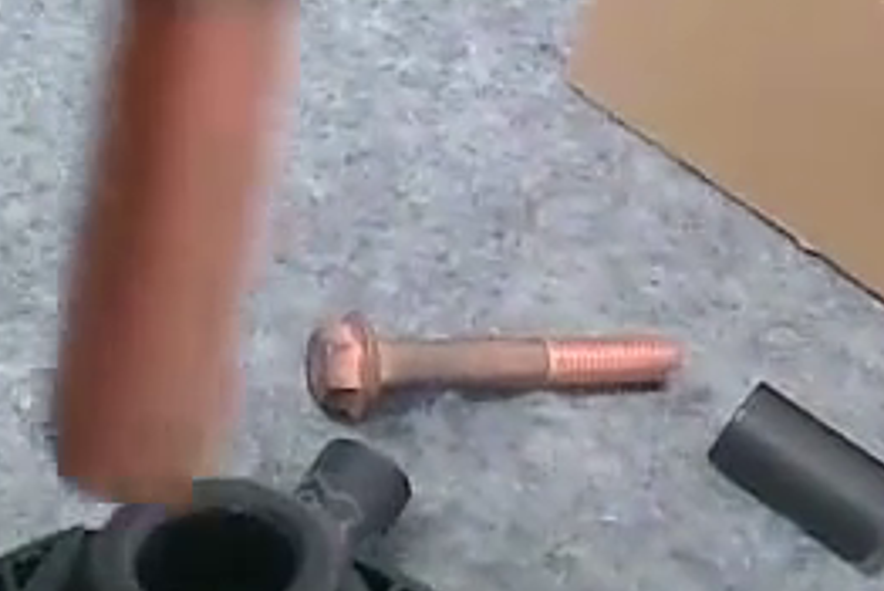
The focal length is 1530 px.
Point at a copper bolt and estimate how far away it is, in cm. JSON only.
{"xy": [352, 366], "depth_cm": 27.9}
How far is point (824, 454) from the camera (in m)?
0.279
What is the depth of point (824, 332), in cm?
31.6
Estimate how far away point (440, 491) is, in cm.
28.2
